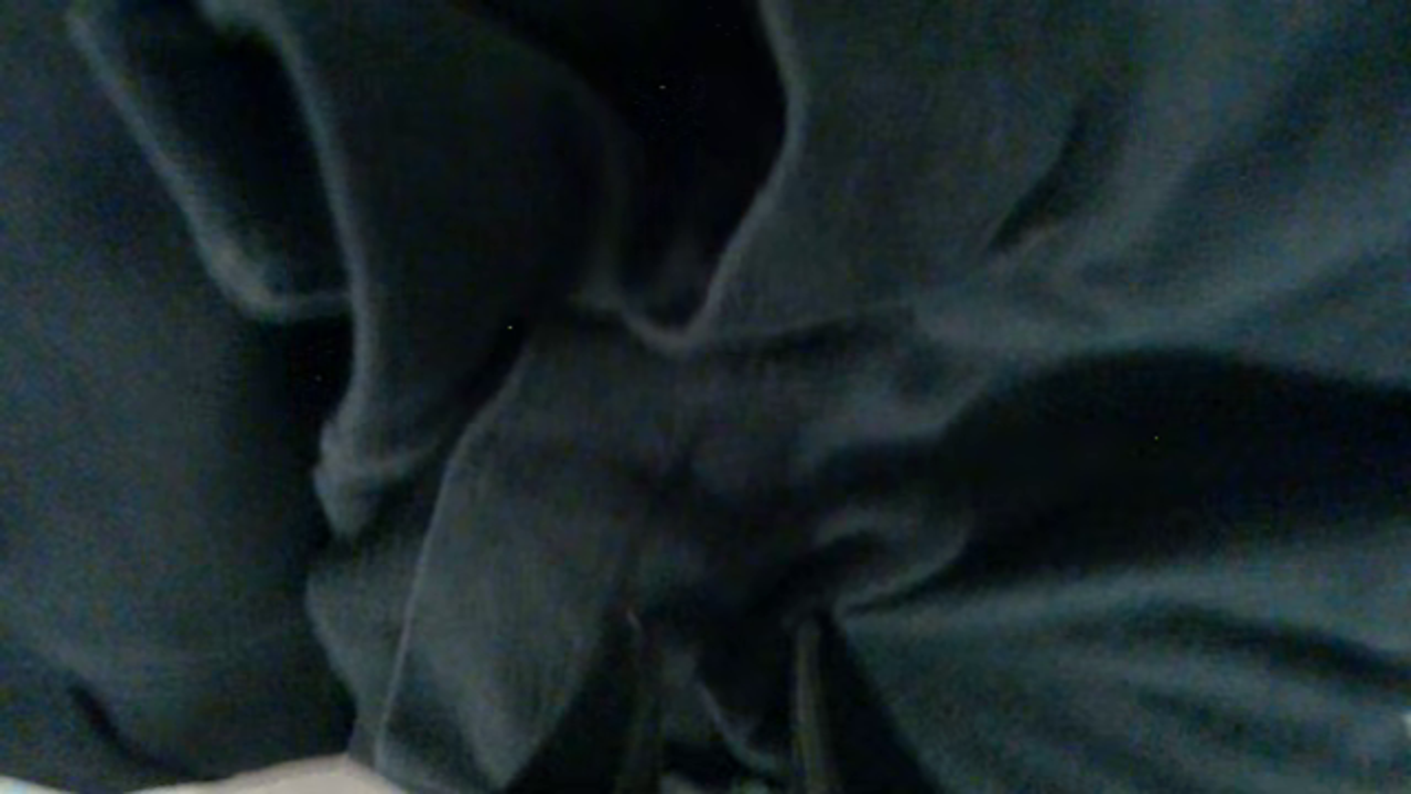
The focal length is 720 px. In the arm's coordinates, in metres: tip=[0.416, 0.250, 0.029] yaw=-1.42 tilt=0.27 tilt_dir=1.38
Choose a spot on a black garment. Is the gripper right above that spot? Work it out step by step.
Black garment: pixel (865, 475)
Where the gripper would land: (747, 533)
Gap right in the image: about 0.019 m
Gap up in the image: about 0.012 m
Image right, in the arm's axes = (cos(yaw), sin(yaw)) = (cos(-1.42), sin(-1.42)) = (0.150, -0.989)
Image up, in the arm's axes = (-sin(yaw), cos(yaw)) = (0.989, 0.150)
Move = gap right * image right + gap up * image up = 0.019 * (0.150, -0.989) + 0.012 * (0.989, 0.150) = (0.015, -0.017) m
Goal = tip + move = (0.416, 0.250) + (0.015, -0.017) = (0.431, 0.233) m
Distance to move = sqrt(0.015^2 + (-0.017)^2) = 0.023 m
Lined up (within 0.02 m)? 0.023 >= 0.02, so no
